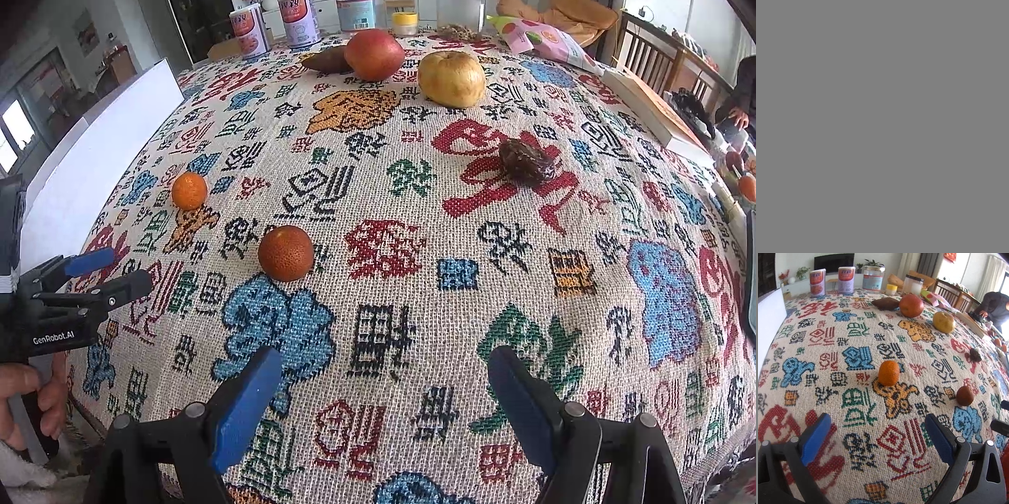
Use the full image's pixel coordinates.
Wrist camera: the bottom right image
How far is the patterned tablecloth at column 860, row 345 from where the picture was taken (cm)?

Close to 19.3 cm.

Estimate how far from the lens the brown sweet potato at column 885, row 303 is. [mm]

Depth: 281 mm.

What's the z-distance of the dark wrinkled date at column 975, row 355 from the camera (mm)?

Maybe 223 mm.

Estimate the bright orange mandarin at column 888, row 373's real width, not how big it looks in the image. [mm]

The bright orange mandarin at column 888, row 373: about 26 mm.

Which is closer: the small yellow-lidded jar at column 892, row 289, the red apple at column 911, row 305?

The red apple.

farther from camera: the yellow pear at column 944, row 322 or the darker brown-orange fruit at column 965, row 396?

It's the yellow pear.

